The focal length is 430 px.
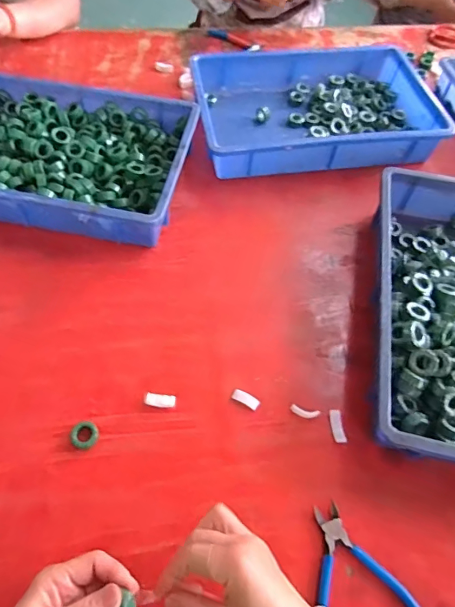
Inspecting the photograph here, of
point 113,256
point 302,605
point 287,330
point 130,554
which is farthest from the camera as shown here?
point 113,256

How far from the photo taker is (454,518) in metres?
0.497

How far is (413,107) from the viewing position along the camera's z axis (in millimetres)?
839

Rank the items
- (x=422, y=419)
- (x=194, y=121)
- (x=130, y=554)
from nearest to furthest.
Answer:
(x=130, y=554) < (x=422, y=419) < (x=194, y=121)

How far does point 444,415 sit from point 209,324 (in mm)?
308

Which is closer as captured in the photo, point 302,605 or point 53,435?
point 302,605

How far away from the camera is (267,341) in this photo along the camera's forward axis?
59.0 cm

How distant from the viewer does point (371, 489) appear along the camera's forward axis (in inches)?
20.00

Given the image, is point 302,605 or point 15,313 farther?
point 15,313

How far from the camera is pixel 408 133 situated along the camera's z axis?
754 mm

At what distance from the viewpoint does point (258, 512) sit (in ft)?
1.581

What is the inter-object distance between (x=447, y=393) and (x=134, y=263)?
0.455m

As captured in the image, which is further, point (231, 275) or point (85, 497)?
point (231, 275)

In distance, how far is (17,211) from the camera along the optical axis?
637mm

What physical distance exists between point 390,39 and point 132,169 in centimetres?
77.5

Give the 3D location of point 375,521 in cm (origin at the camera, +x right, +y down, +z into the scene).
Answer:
(16.6, 24.6, 49.3)

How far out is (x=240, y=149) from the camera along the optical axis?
70.0cm

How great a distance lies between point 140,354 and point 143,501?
7.15 inches

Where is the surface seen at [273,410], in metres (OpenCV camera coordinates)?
(0.057, 0.134, 0.540)

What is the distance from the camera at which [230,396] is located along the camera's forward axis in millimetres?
548

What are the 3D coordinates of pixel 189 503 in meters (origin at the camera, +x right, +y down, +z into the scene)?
(-0.044, 0.226, 0.486)

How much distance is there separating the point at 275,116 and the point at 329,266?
0.374 m

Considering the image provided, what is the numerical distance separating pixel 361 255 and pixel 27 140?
575 mm
